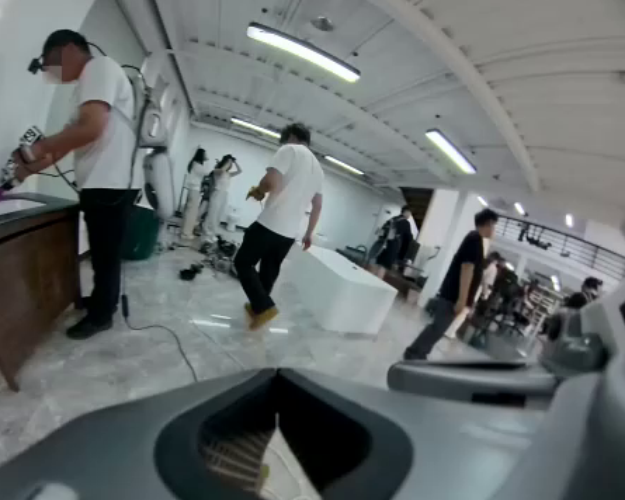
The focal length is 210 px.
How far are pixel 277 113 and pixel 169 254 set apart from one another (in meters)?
2.90

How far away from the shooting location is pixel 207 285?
1898 mm

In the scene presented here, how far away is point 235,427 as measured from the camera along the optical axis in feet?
0.20

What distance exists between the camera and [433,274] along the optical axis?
3.69 metres

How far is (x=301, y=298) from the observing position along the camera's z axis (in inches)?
96.64

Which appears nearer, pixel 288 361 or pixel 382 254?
pixel 288 361

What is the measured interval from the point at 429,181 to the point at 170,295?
4691 mm

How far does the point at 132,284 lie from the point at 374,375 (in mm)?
2139

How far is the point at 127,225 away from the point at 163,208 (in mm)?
221

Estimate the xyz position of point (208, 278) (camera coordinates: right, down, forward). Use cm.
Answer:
(-108.9, 30.1, 204.1)

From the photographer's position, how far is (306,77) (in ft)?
7.73

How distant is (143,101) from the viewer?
66.7cm

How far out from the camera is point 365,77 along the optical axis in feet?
7.11

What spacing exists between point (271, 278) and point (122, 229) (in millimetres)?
1024

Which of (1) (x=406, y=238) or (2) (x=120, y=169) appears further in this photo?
(1) (x=406, y=238)

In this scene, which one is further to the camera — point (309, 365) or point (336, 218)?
point (336, 218)

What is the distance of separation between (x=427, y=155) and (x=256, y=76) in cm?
293.2

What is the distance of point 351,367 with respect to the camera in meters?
1.54

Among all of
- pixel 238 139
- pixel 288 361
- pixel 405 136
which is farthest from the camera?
pixel 238 139

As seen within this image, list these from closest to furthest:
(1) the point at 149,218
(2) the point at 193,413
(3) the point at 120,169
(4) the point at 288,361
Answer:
(2) the point at 193,413 → (3) the point at 120,169 → (4) the point at 288,361 → (1) the point at 149,218

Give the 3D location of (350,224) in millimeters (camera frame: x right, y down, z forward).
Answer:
(857, -585, 4837)

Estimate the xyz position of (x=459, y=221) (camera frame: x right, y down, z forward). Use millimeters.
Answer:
(2591, -522, 3494)

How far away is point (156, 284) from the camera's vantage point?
5.082ft
